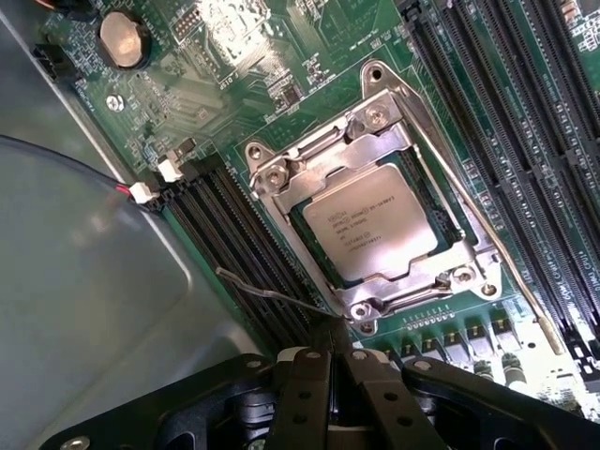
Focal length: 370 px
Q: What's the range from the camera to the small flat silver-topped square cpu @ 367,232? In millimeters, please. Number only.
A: 147
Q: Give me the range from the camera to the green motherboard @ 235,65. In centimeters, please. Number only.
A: 14.4
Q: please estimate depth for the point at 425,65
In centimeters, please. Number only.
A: 12.2
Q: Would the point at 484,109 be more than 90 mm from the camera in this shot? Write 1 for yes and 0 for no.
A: 1
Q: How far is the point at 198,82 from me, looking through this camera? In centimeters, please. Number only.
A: 15.1
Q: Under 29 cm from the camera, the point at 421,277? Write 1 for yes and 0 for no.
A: 1
